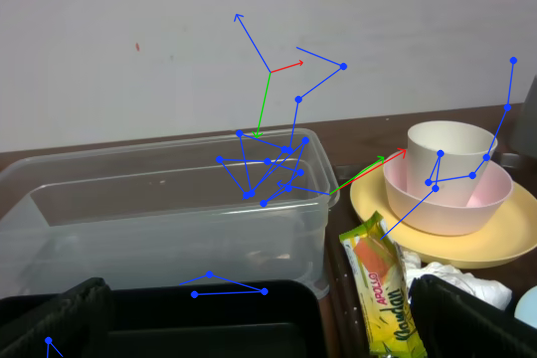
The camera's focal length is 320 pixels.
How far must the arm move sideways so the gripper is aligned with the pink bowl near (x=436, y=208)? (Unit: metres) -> 0.160 to the right
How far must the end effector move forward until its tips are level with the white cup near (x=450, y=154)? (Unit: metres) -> 0.193
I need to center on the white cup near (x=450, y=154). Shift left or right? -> right
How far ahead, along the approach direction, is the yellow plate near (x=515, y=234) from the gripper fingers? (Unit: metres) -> 0.179
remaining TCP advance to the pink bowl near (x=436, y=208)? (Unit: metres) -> 0.179
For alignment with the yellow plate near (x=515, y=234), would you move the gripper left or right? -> right
